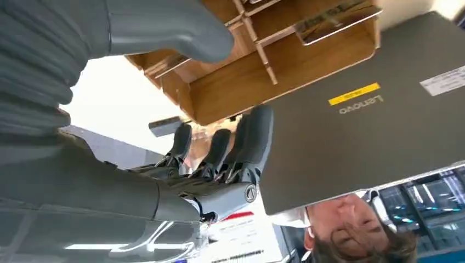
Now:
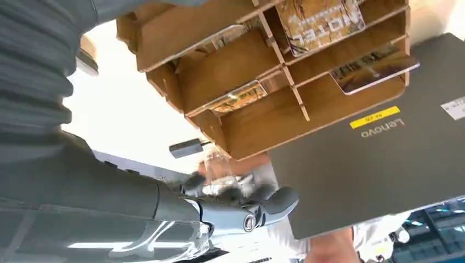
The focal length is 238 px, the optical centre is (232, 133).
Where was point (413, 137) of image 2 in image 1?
[390, 113]
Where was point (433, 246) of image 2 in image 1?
[422, 243]
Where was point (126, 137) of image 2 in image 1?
[102, 110]
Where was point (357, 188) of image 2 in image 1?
[331, 164]
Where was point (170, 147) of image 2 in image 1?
[149, 124]
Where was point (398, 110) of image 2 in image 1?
[378, 87]
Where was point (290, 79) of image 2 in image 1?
[253, 33]
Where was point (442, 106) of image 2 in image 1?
[421, 83]
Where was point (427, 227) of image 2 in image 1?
[417, 224]
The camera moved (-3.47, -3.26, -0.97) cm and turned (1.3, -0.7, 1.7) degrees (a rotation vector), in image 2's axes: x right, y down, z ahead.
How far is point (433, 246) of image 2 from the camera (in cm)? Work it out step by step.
In image 1: (422, 243)
Lens distortion: small
With the camera's turn undone = (422, 243) rotated by (-1.3, 0.7, -1.7) degrees = (432, 245)
Shift in x = 432 − 433 = -1 px, too small to triangulate
Estimated depth ≈ 442.1 cm
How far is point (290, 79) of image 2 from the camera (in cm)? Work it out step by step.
In image 1: (253, 33)
Lens distortion: small
With the camera's turn undone = (253, 33) rotated by (-1.3, 0.7, -1.7) degrees = (253, 39)
Shift in y = 39 − 79 = -40 px
Pixels from centre = 39 − 133 = -94 px
Depth = (focal length × move down − pixels from centre × move ahead) ÷ shift = (238 × (-3.26) − (-94) × (-0.97)) ÷ (-40) = (-775.88 − 91.18) ÷ (-40) = -867.06 ÷ (-40) = 21.7 cm
